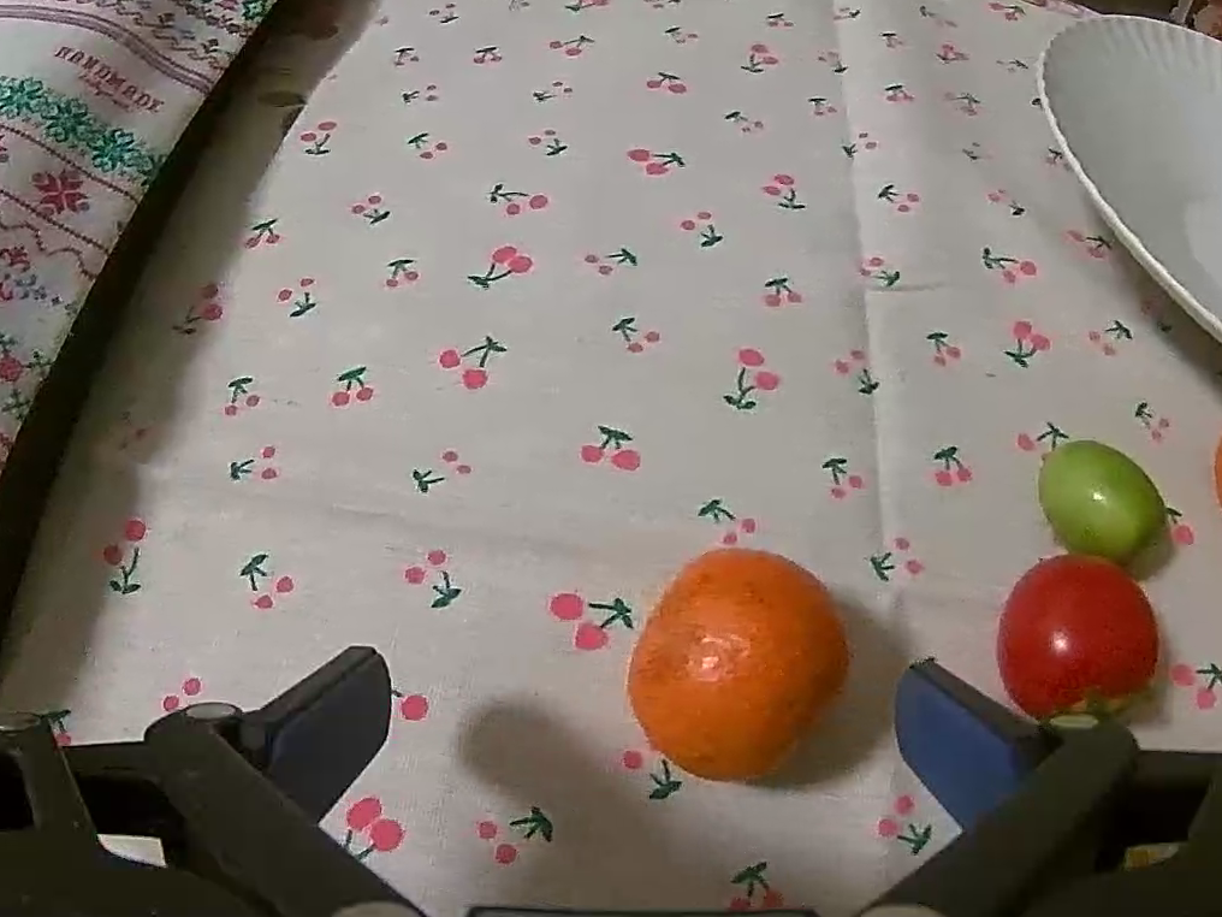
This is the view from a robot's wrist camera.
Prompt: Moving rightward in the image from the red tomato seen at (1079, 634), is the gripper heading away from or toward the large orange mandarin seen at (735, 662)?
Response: Away from.

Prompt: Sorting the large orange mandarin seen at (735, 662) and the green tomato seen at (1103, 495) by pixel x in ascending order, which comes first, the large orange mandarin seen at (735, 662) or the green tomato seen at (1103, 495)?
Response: The large orange mandarin.

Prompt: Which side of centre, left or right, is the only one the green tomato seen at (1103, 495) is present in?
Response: Right.

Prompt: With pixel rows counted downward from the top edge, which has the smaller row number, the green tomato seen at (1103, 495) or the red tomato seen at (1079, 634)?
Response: The green tomato.

